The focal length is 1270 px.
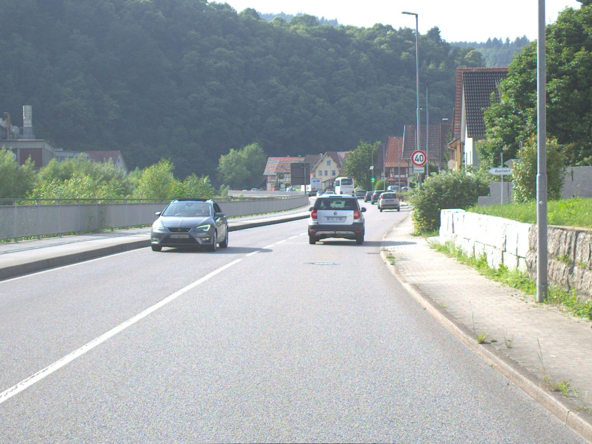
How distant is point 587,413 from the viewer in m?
8.54

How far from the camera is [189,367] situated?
11494 mm

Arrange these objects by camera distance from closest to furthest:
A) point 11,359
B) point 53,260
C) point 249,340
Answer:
point 11,359 → point 249,340 → point 53,260

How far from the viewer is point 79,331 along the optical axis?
14312mm

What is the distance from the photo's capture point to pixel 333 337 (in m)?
14.1

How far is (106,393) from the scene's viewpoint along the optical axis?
391 inches

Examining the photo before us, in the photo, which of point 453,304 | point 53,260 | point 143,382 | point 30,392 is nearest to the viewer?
point 30,392

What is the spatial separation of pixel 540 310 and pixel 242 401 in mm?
7202

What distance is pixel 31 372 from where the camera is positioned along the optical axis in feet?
36.2

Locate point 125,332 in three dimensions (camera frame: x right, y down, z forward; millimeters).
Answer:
(-1923, 1237, 14280)

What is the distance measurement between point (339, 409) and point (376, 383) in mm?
1413

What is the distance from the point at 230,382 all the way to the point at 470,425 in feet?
8.37

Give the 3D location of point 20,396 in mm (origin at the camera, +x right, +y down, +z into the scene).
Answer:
(-2110, 1328, 9732)

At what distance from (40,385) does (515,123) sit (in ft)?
127

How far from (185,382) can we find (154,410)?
57.1 inches

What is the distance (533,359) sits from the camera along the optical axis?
447 inches

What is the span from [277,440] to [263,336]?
596 centimetres

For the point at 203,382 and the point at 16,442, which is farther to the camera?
the point at 203,382

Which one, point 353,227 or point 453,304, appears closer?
point 453,304

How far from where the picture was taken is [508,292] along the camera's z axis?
18788 millimetres

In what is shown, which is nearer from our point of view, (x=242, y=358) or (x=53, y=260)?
(x=242, y=358)

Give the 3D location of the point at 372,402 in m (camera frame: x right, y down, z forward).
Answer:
(0.58, 1.38, 9.71)

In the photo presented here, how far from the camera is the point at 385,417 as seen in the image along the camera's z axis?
29.3ft
